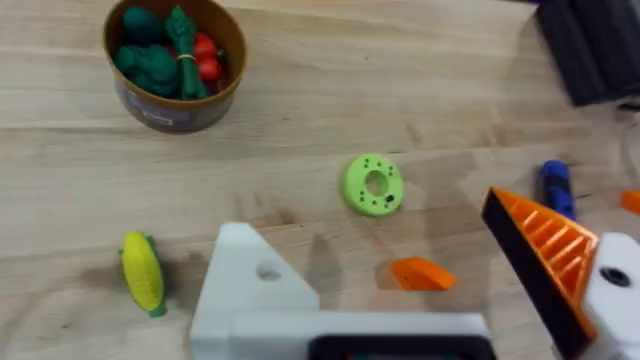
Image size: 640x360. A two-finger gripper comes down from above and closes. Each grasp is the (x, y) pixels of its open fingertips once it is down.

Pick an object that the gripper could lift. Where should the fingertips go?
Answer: [[425, 254], [431, 296]]

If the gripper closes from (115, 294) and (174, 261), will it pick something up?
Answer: Yes

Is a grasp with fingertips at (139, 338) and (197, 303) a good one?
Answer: No

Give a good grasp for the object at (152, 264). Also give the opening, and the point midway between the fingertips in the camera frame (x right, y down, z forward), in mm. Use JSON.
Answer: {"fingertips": [[117, 283], [171, 266]], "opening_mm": 53, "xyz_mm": [-183, 97, 387]}

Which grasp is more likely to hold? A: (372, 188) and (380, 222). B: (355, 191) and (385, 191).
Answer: A

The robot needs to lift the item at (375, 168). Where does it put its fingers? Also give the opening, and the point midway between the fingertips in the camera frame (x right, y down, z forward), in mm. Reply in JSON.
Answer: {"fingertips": [[352, 153], [370, 185]], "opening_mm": 53, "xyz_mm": [63, -20, 521]}

